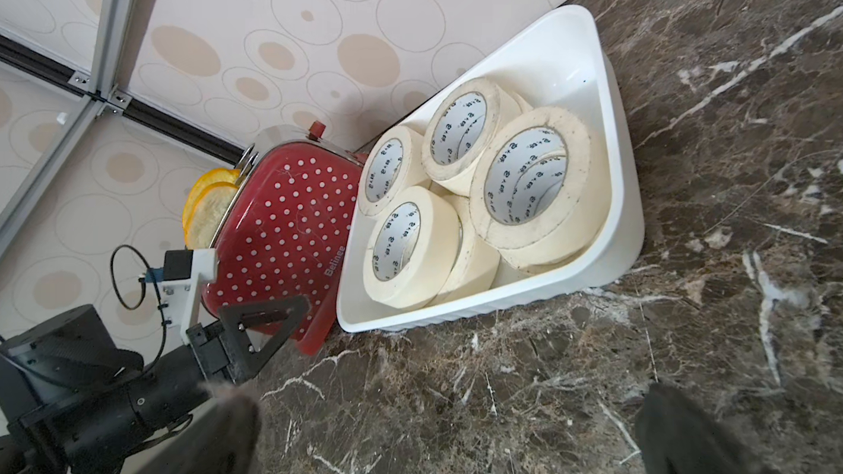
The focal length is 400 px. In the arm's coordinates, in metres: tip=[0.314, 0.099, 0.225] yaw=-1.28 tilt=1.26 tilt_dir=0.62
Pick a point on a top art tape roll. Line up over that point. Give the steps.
Top art tape roll: at (563, 203)
Spot straight below the gripper: (737, 472)
Gap right in the picture ~ -0.031 m
Gap up in the picture ~ 0.140 m
Picture right, in the arm's axes = (cos(yaw), sin(yaw)) = (cos(-1.28), sin(-1.28)) = (0.287, -0.958)
Picture up, in the arm's axes = (-sin(yaw), cos(yaw)) = (0.958, 0.287)
Move = gap right * picture right + gap up * picture up = -0.031 * (0.287, -0.958) + 0.140 * (0.958, 0.287) = (0.125, 0.070) m
Goal = tip + move = (0.314, 0.099) + (0.125, 0.070) = (0.439, 0.169) m
Length of the move = sqrt(0.125**2 + 0.070**2) = 0.143 m
Lined up before the move (within 0.02 m)? 0.143 >= 0.02, so no
